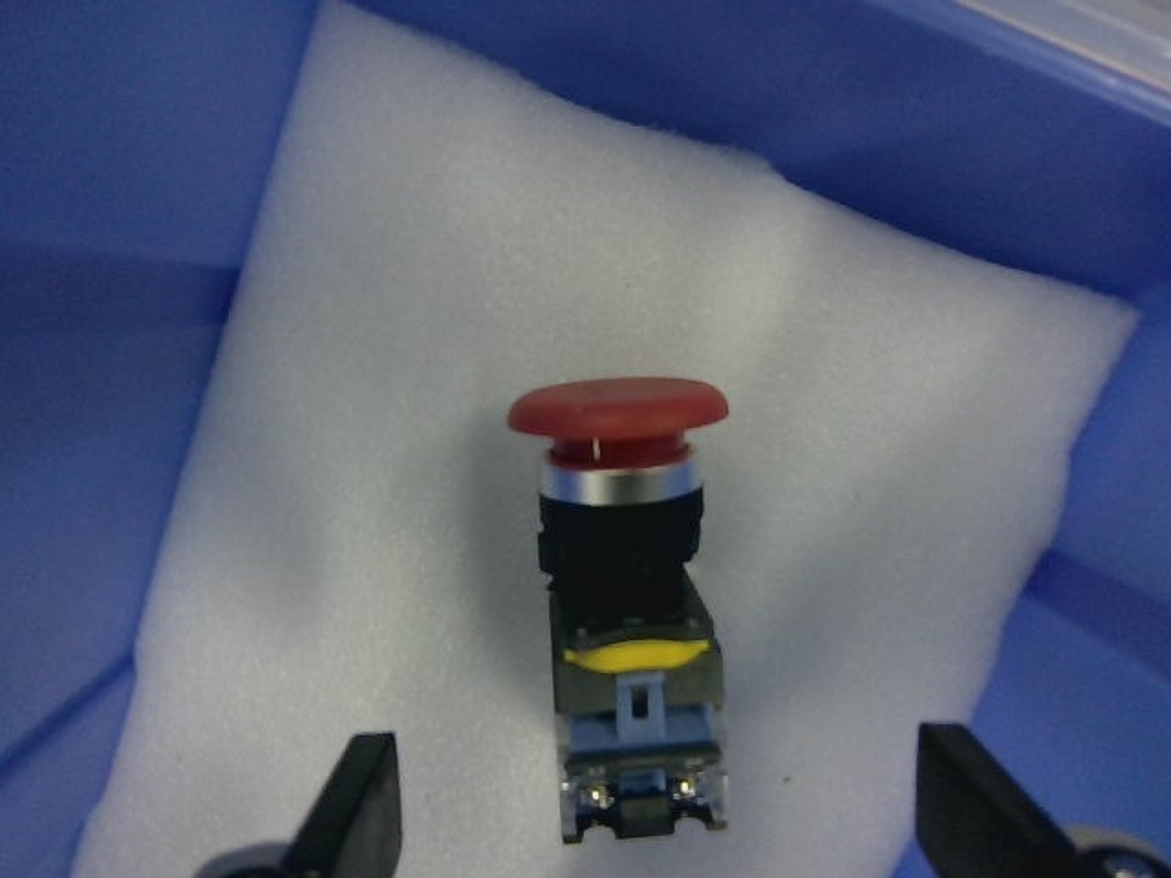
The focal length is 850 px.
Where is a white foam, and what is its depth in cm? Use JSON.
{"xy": [472, 242], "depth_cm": 16.7}
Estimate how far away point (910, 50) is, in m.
0.133
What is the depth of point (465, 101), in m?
0.163
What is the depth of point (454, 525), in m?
0.177
